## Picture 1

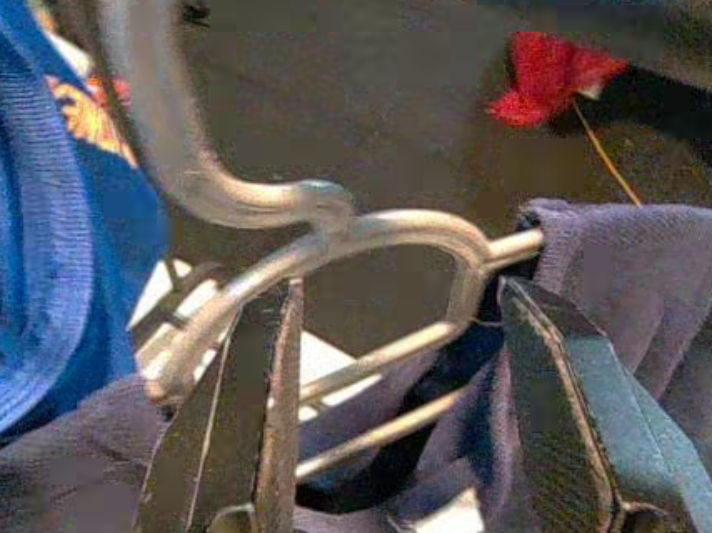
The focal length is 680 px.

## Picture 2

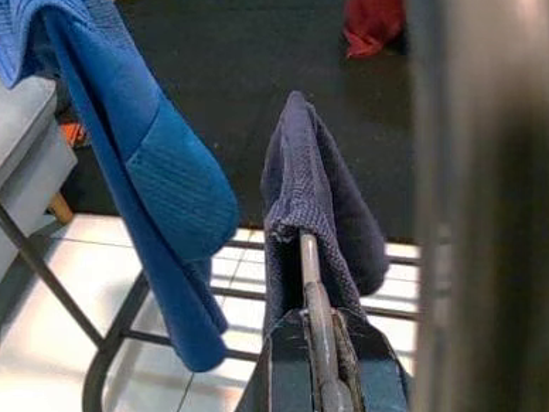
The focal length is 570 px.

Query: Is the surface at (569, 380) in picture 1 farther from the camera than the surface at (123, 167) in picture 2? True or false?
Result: false
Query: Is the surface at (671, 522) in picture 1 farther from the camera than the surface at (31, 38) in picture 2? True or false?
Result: false
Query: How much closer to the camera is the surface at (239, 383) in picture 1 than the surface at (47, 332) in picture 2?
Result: 101.1 cm
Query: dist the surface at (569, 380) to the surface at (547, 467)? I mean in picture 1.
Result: 1.2 cm
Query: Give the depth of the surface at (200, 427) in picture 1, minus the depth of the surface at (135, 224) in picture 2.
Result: -31.6 cm
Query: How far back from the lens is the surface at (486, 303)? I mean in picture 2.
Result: 6.6 cm
